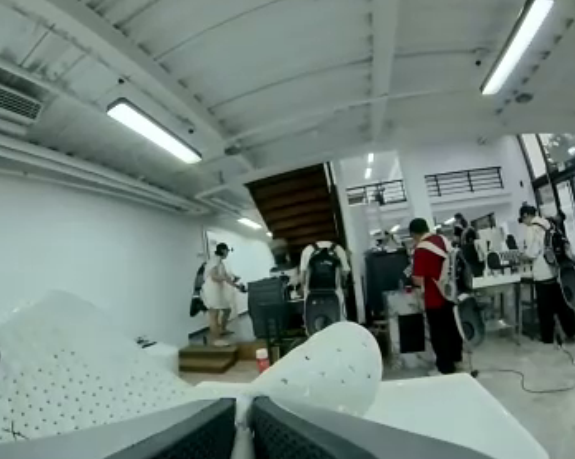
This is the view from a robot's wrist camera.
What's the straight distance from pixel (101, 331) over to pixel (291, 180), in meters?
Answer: The distance is about 3.75 m.
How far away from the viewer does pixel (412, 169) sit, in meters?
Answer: Its depth is about 3.00 m.
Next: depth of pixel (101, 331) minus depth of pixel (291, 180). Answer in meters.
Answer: Just about -3.63 m.
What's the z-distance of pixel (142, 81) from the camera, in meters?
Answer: It's 1.51 m away.
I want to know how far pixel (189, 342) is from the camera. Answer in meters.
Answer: Depth: 3.49 m.
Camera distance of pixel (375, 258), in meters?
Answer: I'd say 3.12 m.
